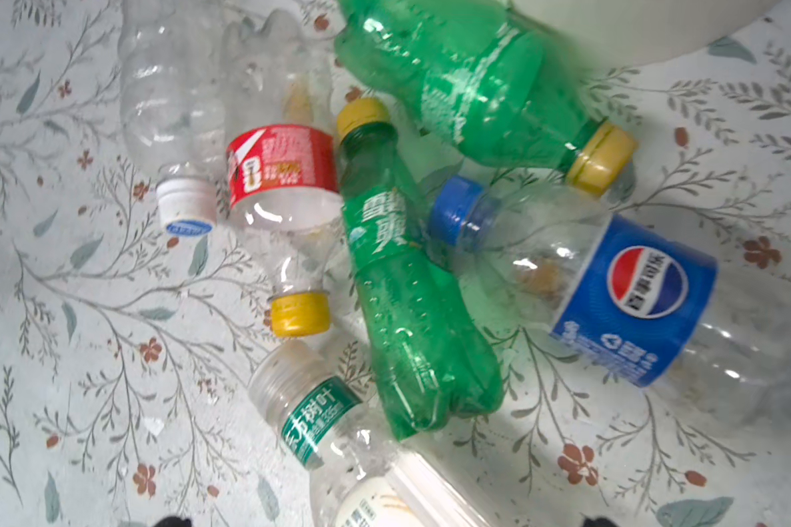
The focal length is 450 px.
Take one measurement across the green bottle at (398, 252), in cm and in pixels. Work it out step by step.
Physical size ≈ 15.3 cm
Edges: (352, 102), (450, 416)
Size in the image = √((450 - 352)² + (416 - 102)²) = 329 px
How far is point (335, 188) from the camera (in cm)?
22.4
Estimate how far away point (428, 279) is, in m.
0.192
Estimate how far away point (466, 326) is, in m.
0.200
